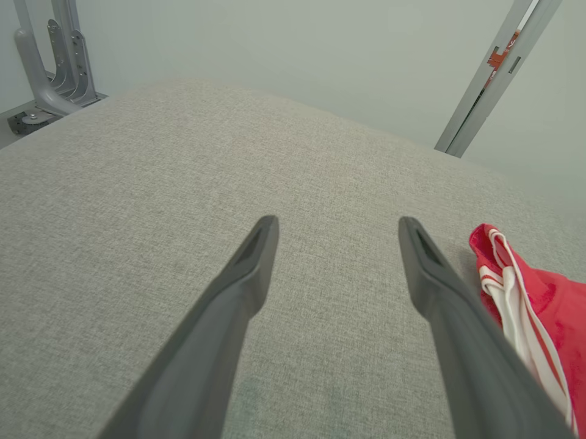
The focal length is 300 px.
Question: If you measured straight from the surface at (580,83) to the surface at (42,210) with a ruler, what would you get?
(A) 881 mm (B) 563 mm (C) 360 mm
Answer: (A)

Question: The surface at (315,110) or the surface at (356,256): which one is nearer the camera?
(A) the surface at (315,110) (B) the surface at (356,256)
Answer: (B)

Question: In this picture, how far from the camera is the surface at (563,36)?
(A) 301 mm (B) 490 mm
Answer: (B)

Question: Depth reading at the surface at (580,83)?
(A) 334 mm (B) 825 mm (C) 525 mm
Answer: (C)

Question: I want the one farther from the camera, the surface at (310,127) or the surface at (42,210).
(A) the surface at (310,127) (B) the surface at (42,210)
Answer: (A)

Question: Could you work out the distance between the surface at (303,94) and the surface at (315,110)?
(A) 324 mm (B) 222 mm
Answer: (A)

Question: Where along the depth axis is the surface at (303,94), counting from the camera?
(A) 204 mm (B) 722 mm (C) 384 mm (D) 109 mm
Answer: (B)

